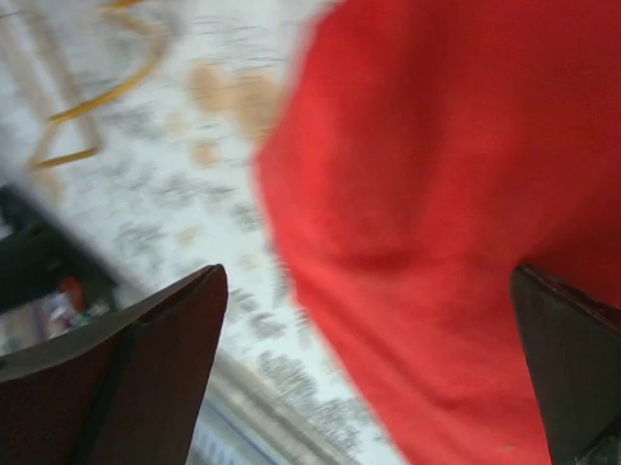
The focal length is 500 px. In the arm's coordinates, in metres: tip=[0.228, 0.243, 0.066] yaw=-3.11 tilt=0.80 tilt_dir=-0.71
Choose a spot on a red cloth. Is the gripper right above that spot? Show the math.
Red cloth: pixel (541, 91)
Going straight down, the gripper lands at: (433, 235)
Offset right in the picture ≈ 0.030 m
Offset up in the picture ≈ 0.051 m
Picture right, in the arm's axes = (cos(yaw), sin(yaw)) = (cos(-3.11), sin(-3.11)) = (-1.000, -0.032)
Picture up, in the arm's axes = (-sin(yaw), cos(yaw)) = (0.032, -1.000)
Move = offset right * picture right + offset up * picture up = 0.030 * (-1.000, -0.032) + 0.051 * (0.032, -1.000) = (-0.028, -0.052) m
New position = tip + move = (0.228, 0.243) + (-0.028, -0.052) = (0.200, 0.191) m
Distance to move = sqrt((-0.028)^2 + (-0.052)^2) = 0.059 m
Lined up (within 0.02 m)? 0.059 >= 0.02, so no
